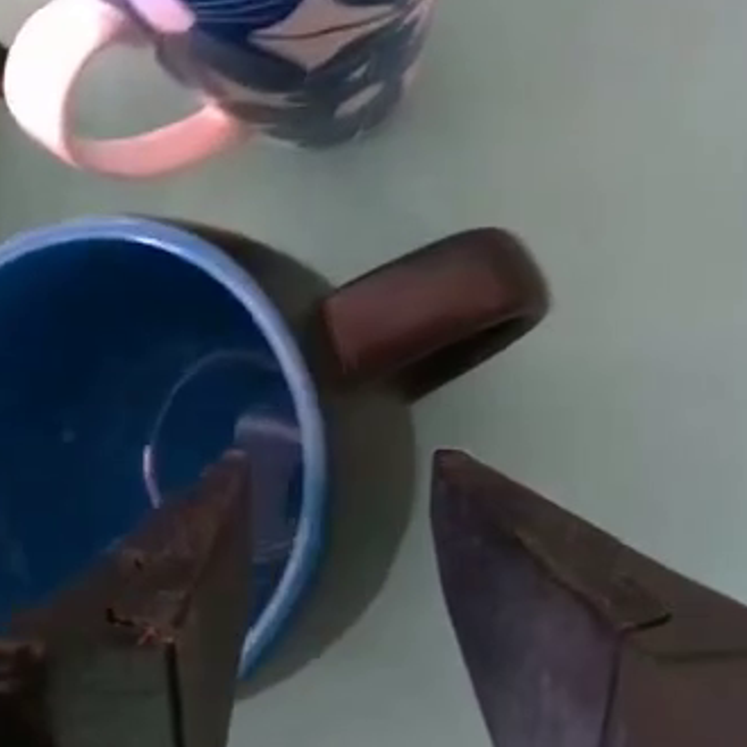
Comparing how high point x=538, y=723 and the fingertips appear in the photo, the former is lower.
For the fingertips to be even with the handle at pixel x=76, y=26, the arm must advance 6.3 centimeters.
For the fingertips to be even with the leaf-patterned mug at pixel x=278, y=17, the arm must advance 5.7 centimeters.
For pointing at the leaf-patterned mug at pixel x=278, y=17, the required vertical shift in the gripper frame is up.
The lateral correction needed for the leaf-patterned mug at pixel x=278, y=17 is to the left.
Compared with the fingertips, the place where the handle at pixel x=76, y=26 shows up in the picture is higher.
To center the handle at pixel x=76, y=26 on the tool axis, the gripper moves 5.0 centimeters to the left and 6.7 centimeters up.
